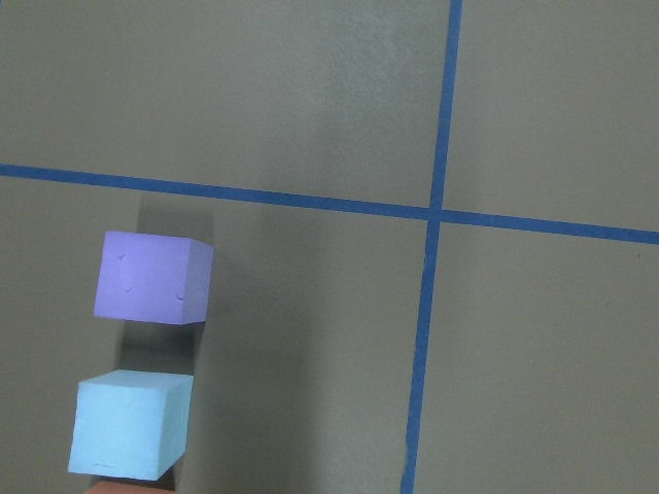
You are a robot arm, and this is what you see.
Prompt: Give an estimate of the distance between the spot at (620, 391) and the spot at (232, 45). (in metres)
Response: 0.422 m

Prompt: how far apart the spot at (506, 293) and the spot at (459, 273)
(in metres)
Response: 0.040 m

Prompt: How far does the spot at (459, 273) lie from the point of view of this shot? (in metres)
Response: 0.381 m

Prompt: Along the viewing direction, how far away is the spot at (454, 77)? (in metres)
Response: 0.397 m

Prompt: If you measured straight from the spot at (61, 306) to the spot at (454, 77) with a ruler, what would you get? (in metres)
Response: 0.376 m

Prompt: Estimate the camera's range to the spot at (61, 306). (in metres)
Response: 0.389 m

